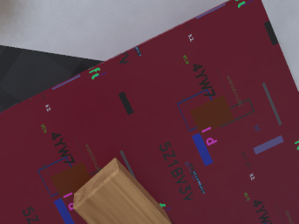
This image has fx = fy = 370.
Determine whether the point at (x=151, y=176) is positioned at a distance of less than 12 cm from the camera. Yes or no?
no
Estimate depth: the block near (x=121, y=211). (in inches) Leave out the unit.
7.6
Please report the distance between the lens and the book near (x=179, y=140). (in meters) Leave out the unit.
0.219
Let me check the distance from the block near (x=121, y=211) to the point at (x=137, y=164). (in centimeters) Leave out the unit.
3.2
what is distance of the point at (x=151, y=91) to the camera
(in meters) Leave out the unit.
0.212
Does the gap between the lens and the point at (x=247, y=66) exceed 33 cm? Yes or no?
no
